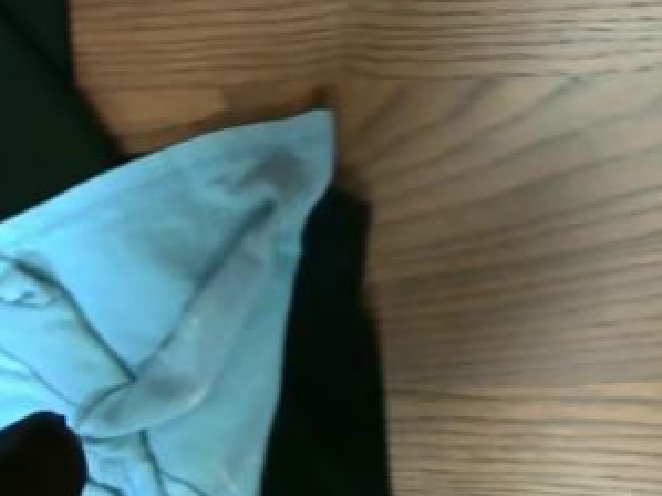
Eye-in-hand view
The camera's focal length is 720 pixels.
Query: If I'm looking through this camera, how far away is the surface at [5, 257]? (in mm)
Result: 286
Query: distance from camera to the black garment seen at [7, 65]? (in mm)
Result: 279
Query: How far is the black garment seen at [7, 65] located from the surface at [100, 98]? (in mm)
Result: 34
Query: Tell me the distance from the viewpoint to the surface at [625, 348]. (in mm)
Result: 269
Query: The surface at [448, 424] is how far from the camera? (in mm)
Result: 291
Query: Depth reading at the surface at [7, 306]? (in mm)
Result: 287
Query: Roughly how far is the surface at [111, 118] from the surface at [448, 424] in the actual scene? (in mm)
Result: 180
